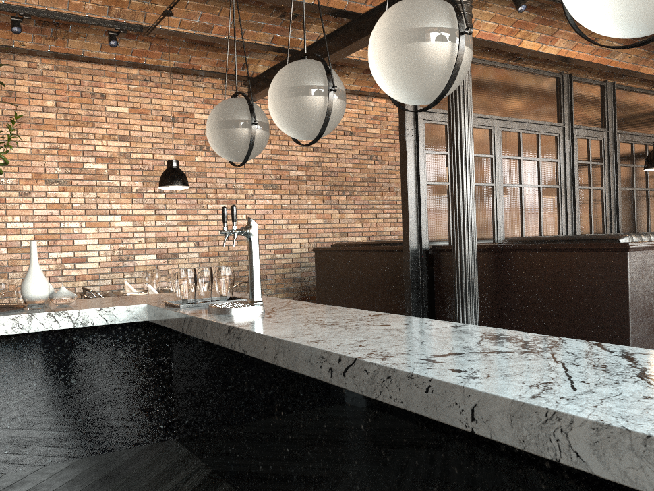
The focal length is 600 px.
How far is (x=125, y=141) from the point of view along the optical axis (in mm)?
7580

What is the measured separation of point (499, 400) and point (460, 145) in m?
3.91

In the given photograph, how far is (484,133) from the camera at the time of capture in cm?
628

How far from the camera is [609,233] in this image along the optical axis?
7379 mm

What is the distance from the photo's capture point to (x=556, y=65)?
881 centimetres

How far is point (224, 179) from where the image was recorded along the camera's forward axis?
8.27m

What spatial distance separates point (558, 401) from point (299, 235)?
7.74m

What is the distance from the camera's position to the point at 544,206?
22.2ft

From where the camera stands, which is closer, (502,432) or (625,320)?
(502,432)

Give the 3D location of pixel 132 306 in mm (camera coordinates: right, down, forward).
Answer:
(-1140, 358, 3496)

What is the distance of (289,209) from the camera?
8.83m

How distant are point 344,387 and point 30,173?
6.42 m

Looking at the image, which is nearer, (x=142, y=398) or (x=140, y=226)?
(x=142, y=398)

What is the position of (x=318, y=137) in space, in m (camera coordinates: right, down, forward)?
(-0.04, -0.45, 2.51)

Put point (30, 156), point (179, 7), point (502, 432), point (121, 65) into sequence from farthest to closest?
1. point (121, 65)
2. point (30, 156)
3. point (179, 7)
4. point (502, 432)

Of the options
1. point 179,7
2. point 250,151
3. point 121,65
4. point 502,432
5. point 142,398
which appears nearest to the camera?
point 502,432

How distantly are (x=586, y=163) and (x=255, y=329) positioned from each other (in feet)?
19.8

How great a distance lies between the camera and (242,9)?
6236 millimetres

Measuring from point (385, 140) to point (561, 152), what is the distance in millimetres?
3417

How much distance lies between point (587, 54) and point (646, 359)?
7.31 m

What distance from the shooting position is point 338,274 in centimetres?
710

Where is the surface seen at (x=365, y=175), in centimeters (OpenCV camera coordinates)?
(61, -112, 955)

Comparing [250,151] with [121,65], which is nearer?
[250,151]
